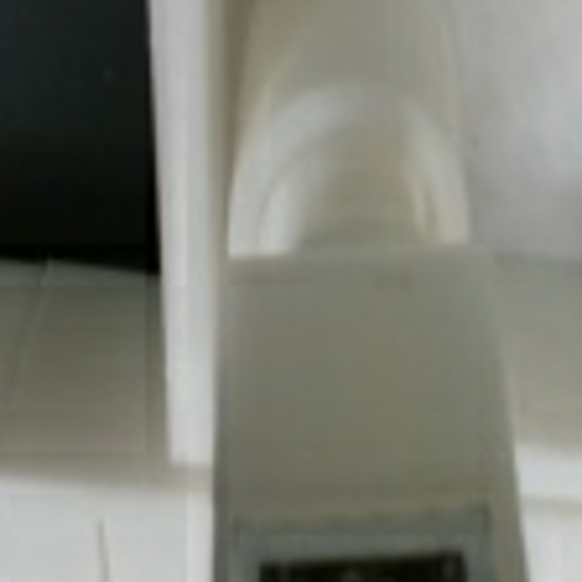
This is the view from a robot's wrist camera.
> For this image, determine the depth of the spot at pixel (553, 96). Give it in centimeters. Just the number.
13.7
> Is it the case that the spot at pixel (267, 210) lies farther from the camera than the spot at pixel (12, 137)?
no
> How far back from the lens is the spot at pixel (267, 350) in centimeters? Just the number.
7.9
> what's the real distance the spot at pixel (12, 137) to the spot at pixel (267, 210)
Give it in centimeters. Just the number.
6.6
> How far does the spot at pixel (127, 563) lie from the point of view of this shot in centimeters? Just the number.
14.1
